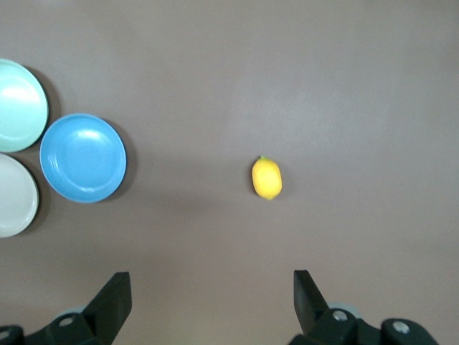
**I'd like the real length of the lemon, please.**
8.9 centimetres

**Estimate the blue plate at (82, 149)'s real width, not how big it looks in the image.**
19.5 centimetres

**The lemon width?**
5.8 centimetres

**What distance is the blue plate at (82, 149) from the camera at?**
62.5 centimetres

